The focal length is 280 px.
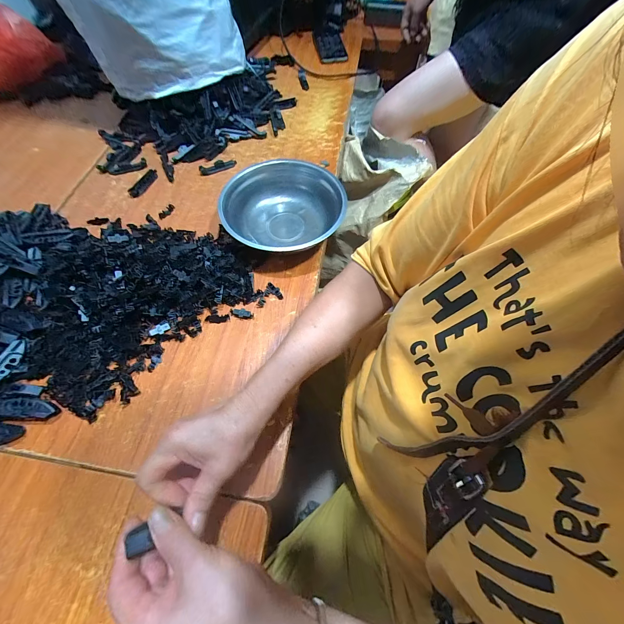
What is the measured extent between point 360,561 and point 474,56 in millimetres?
970

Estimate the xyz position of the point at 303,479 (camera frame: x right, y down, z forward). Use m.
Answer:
(-0.026, 0.496, 0.835)

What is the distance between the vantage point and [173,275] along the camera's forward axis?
40.9 centimetres

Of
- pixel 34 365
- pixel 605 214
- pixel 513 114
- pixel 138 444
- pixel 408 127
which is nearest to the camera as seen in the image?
pixel 605 214

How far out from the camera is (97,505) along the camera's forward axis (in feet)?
1.05

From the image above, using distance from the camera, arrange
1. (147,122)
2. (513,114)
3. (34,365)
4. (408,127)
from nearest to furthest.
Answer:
(513,114) < (34,365) < (147,122) < (408,127)

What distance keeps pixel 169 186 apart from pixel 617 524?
2.321 ft

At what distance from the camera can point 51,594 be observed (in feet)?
0.94

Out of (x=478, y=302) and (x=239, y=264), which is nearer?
(x=478, y=302)

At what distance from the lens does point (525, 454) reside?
0.17 meters

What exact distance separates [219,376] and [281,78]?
2.724ft

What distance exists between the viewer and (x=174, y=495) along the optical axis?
0.852 feet

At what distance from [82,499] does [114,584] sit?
158 millimetres

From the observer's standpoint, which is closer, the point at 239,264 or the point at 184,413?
the point at 184,413

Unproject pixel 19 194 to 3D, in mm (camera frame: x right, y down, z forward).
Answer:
(-620, -250, 596)

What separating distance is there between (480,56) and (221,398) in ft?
2.85

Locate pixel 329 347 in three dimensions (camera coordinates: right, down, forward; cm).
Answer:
(1.9, 4.0, 31.5)

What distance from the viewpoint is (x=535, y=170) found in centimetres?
17.4

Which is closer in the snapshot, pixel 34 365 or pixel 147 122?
pixel 34 365

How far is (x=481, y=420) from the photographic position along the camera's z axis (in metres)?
0.20

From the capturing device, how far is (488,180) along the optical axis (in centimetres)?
20.4

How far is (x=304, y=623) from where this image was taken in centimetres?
20.6

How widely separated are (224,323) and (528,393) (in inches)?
14.32
